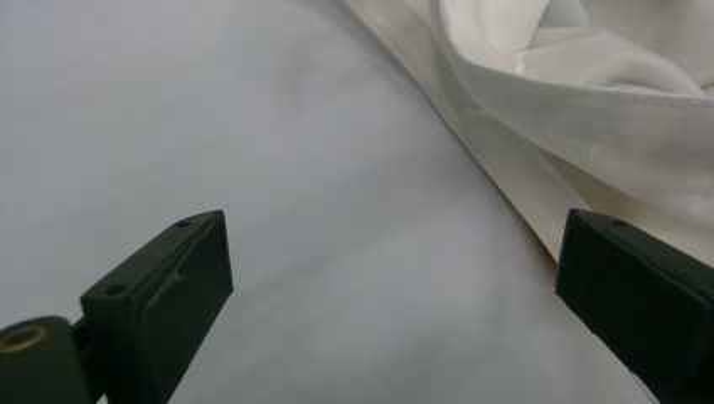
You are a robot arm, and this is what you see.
Q: The spot at pixel (341, 349) from the spot at pixel (564, 63), distance in centimetres? Tell me briefly.
A: Straight line: 15.1 centimetres.
Q: Range to the spot at pixel (482, 83) in centimetres? Tell me briefly.
A: Roughly 11.6 centimetres from the viewpoint.
Q: Find the depth of the spot at pixel (564, 63). Report lengths in centimetres. Tell me briefly.
A: Depth: 15.4 centimetres.
Q: Please give distance of the spot at pixel (512, 170) from the spot at pixel (482, 83). Report lengths in centimetres. Tell me briefly.
A: Close to 6.8 centimetres.
Q: Depth estimate for the spot at pixel (120, 56), please. Report lengths in centimetres. Tell me briefly.
A: Looks like 16.5 centimetres.
Q: I need to know which is nearer the camera, the spot at pixel (644, 350) or the spot at pixel (298, 298). Tell me briefly.
A: It looks like the spot at pixel (644, 350) is nearer.
